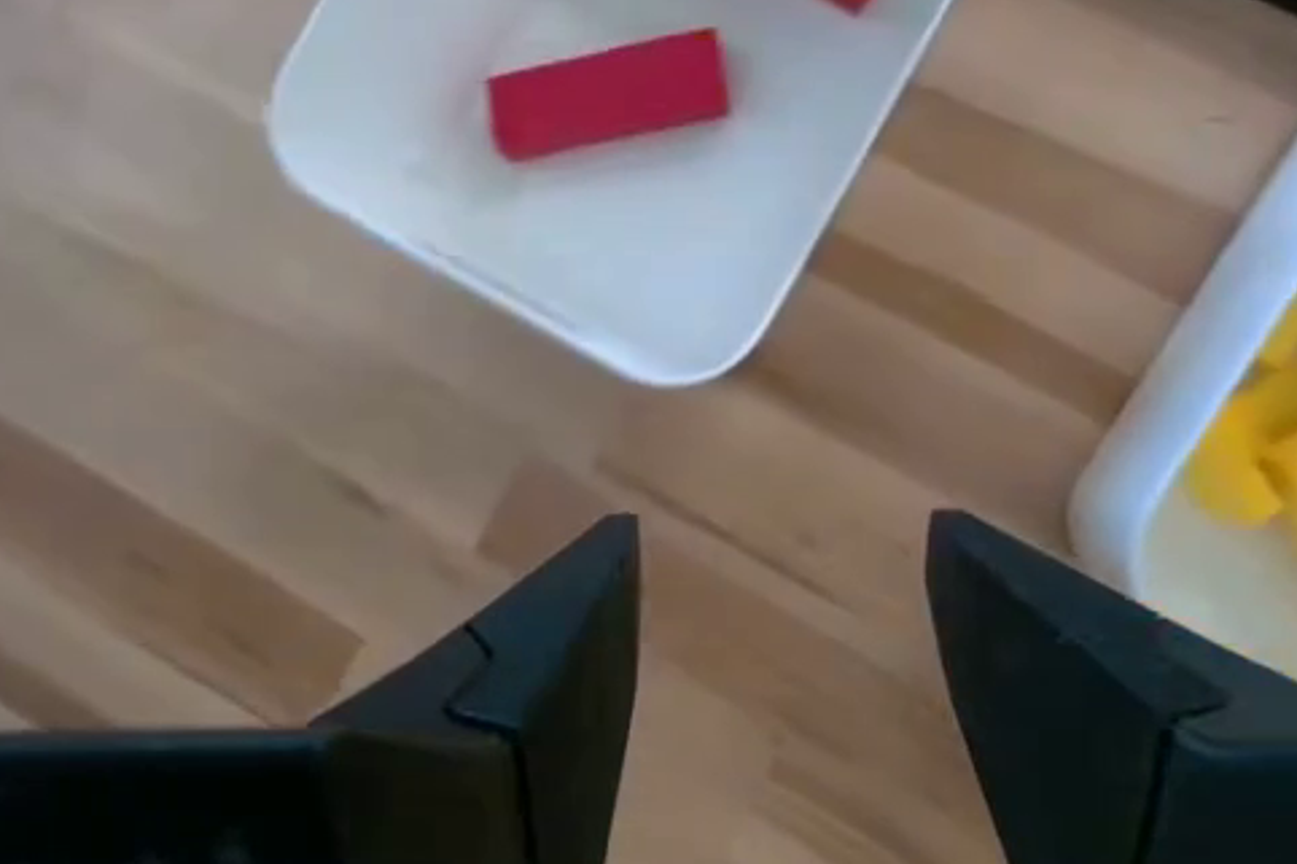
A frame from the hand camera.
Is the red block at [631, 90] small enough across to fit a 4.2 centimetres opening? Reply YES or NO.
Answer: YES
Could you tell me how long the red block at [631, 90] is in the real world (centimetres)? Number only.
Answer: 7.5
